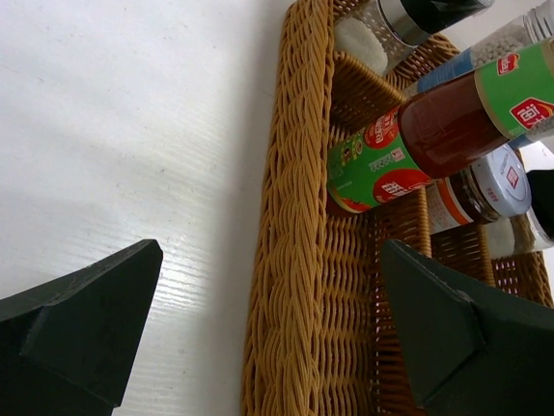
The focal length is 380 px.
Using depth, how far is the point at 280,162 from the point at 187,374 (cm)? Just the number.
13.7
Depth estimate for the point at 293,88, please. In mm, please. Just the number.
268
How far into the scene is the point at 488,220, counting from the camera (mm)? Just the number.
272
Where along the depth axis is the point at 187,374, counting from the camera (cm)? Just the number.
19.6
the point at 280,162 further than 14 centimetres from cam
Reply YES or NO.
YES.
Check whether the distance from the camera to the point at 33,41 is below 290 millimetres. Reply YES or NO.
YES.
